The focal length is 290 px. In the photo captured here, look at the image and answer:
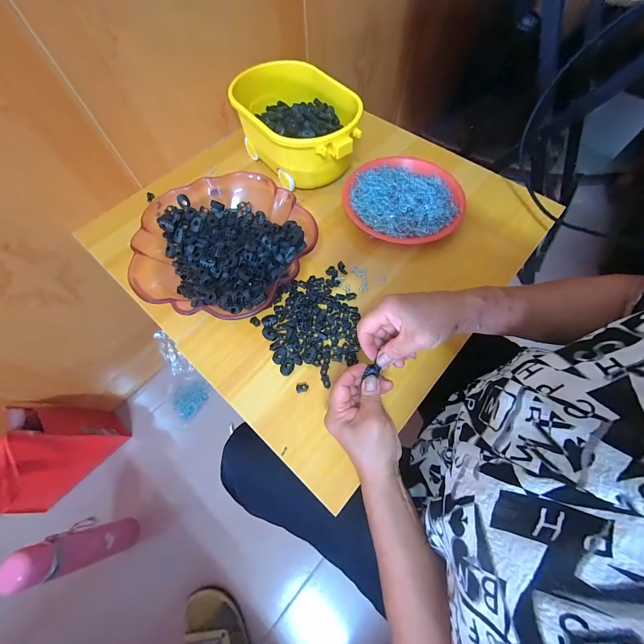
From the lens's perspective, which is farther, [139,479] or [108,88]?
[139,479]

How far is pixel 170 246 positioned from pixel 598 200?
5.476 ft

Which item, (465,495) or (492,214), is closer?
(465,495)

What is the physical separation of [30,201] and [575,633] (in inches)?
27.75

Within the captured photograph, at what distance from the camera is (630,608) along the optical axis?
5.05 inches

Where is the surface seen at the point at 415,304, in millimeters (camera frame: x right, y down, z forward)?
(93, -18, 287)

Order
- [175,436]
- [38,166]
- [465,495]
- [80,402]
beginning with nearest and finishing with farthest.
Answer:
[465,495] < [38,166] < [80,402] < [175,436]

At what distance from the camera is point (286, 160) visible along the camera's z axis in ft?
1.52

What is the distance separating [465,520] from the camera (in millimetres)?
201

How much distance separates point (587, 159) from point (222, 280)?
5.012ft

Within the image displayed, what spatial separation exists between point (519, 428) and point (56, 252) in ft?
2.21

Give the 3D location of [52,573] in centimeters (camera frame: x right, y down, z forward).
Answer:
(-47.7, 44.5, 50.9)

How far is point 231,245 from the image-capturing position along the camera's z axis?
0.43 meters

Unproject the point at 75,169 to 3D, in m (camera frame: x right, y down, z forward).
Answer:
(-0.377, -0.232, 0.439)

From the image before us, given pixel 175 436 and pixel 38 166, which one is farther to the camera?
pixel 175 436

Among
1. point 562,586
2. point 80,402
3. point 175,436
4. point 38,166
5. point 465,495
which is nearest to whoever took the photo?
point 562,586

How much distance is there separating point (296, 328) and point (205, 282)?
147 mm

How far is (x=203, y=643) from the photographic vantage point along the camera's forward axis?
22.99 inches

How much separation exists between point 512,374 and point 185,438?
835 mm

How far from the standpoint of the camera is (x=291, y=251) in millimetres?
411

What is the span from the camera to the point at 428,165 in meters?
0.51

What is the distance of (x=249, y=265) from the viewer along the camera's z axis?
1.329ft

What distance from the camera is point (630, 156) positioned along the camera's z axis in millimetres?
1110
